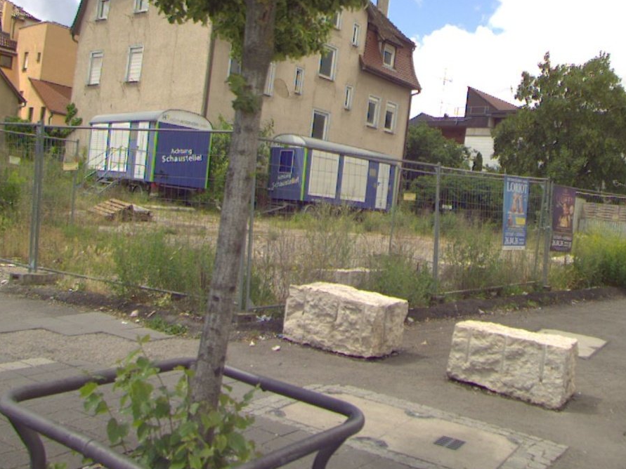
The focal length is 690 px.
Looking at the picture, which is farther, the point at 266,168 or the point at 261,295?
the point at 261,295

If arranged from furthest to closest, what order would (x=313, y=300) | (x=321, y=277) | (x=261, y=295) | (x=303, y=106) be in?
1. (x=303, y=106)
2. (x=321, y=277)
3. (x=261, y=295)
4. (x=313, y=300)

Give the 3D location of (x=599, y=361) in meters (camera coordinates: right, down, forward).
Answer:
(3.14, 1.33, 7.39)

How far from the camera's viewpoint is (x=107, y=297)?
26.3 ft

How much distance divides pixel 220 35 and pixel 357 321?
3.31 m

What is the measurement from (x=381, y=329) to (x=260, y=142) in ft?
13.0

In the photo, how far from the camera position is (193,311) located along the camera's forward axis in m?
7.71

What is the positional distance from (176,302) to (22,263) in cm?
399

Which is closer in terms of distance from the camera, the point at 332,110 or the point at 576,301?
the point at 576,301

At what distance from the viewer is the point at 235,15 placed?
355 cm

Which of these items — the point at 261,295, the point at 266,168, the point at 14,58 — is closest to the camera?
the point at 266,168

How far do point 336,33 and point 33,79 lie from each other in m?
59.6

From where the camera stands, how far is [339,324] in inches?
266

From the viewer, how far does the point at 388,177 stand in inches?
1175

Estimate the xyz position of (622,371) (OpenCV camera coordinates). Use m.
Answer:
(3.25, 1.39, 7.07)

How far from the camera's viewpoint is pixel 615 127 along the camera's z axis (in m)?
40.0

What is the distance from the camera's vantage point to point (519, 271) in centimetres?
1188

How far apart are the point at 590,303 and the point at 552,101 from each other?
30822 millimetres

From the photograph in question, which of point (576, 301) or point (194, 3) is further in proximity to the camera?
point (576, 301)

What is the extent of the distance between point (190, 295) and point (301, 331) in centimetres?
138

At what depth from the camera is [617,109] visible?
127 feet

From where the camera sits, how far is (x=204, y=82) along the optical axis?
89.4ft

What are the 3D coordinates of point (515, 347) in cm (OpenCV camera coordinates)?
(172, 92, 578)
